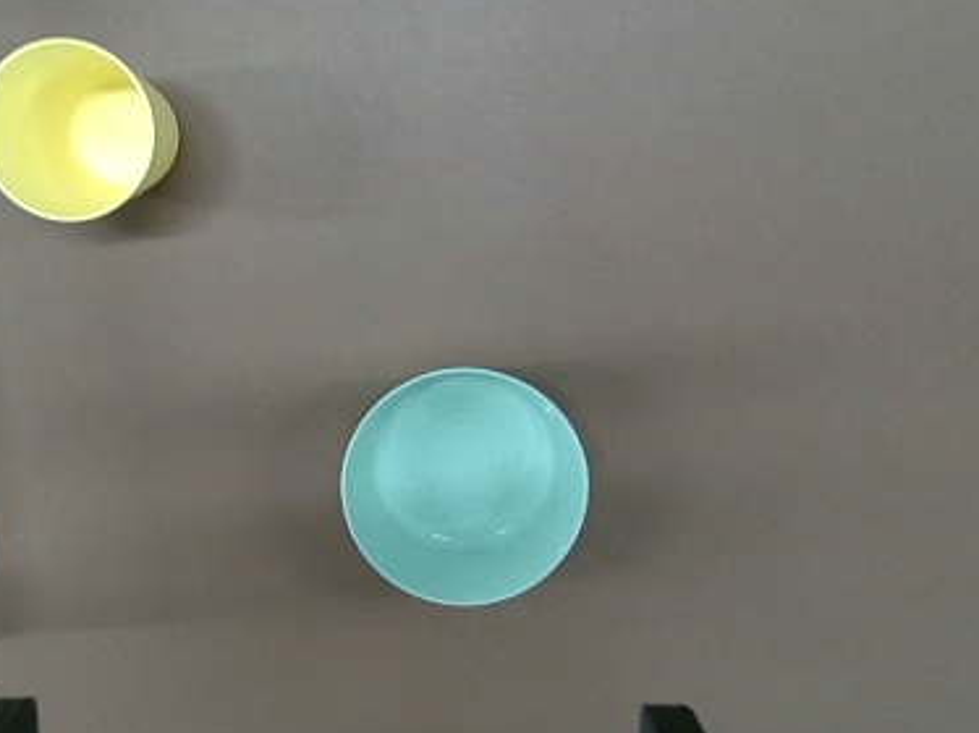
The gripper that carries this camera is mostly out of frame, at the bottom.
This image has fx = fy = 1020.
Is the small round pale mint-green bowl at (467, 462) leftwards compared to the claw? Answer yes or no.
no
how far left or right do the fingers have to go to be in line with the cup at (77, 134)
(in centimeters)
15.4 cm left
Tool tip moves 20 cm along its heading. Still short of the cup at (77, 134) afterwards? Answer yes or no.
yes
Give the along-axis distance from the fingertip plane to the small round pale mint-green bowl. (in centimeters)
approximately 36.7 cm
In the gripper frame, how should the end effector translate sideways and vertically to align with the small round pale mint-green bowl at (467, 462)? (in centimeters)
4.0 cm right, 3.6 cm down
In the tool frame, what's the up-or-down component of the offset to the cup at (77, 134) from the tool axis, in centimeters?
13.2 cm up
